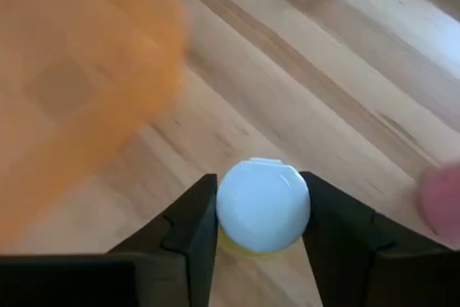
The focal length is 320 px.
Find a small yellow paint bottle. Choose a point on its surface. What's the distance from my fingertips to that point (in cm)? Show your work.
Where the fingertips would meet: at (263, 184), depth ≈ 10.9 cm
Small yellow paint bottle: at (262, 204), depth ≈ 8.8 cm
Forward = object depth − fingertip depth = 8.8 − 10.9 = -2.1 cm
Right of the fingertips ≈ -0.2 cm
Down from the fingertips ≈ 0.2 cm
Total distance = √(forward² + right² + down²) = √((-2.1)² + (-0.2)² + 0.2²) = 2.1 cm
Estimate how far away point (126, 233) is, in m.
0.189
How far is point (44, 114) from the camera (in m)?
0.213
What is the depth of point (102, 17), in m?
0.235
